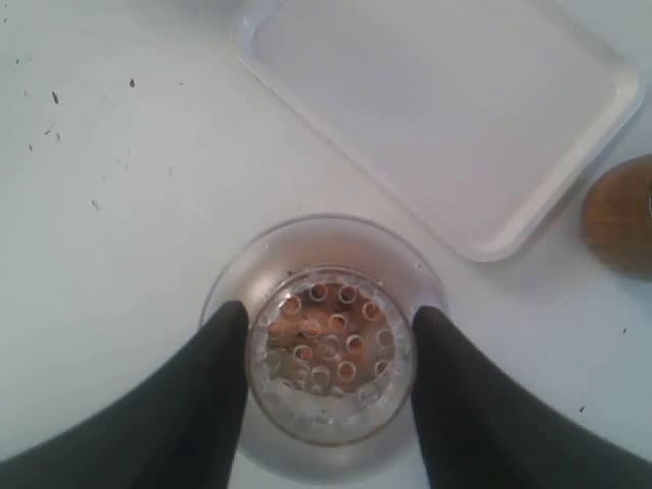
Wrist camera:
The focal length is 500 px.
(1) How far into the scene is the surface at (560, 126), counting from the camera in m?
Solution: 0.33 metres
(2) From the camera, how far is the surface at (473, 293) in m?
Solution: 0.32 metres
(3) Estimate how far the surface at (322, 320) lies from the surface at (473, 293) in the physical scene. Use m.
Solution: 0.23 metres
